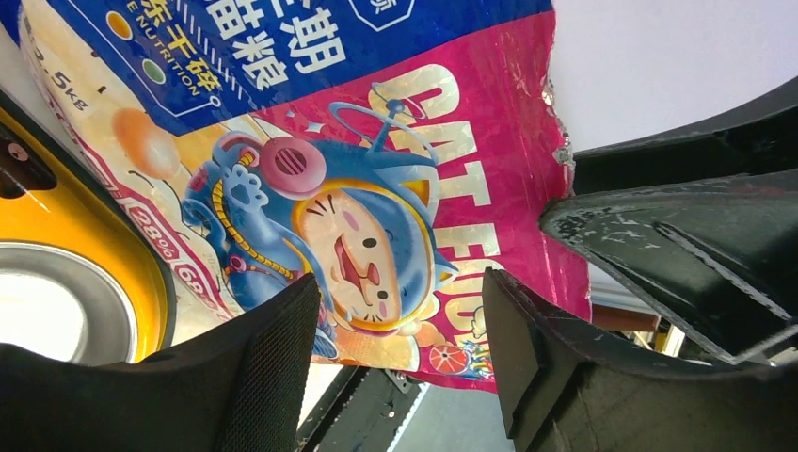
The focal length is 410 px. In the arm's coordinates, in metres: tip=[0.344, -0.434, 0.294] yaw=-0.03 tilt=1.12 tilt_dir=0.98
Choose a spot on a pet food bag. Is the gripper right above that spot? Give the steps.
Pet food bag: at (320, 137)
Going straight down, the gripper lands at: (251, 259)
Error right in the image: about -0.010 m (as if seen from straight overhead; perspective puts the point's pixel right of the landing spot)
Error up in the image: about 0.056 m
Image right, in the arm's axes = (cos(yaw), sin(yaw)) = (cos(-0.03), sin(-0.03)) = (1.000, -0.030)
Image up, in the arm's axes = (-sin(yaw), cos(yaw)) = (0.030, 1.000)
Move = error right * image right + error up * image up = -0.010 * (1.000, -0.030) + 0.056 * (0.030, 1.000) = (-0.008, 0.056) m
New position = tip + move = (0.344, -0.434) + (-0.008, 0.056) = (0.336, -0.378) m
Length of the move = sqrt((-0.008)^2 + 0.056^2) = 0.057 m
Lined up (within 0.02 m)? 0.057 >= 0.02, so no
